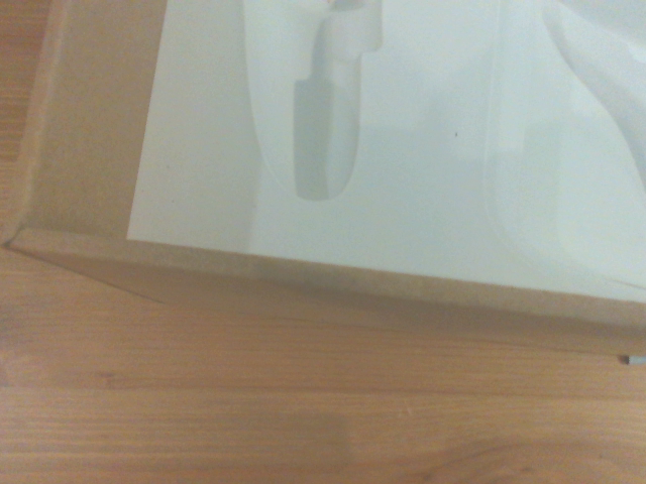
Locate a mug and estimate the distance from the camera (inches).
I'd need a view that shows the mug, and this one doesn't.
Find the table and give the pixel.
<303, 403>
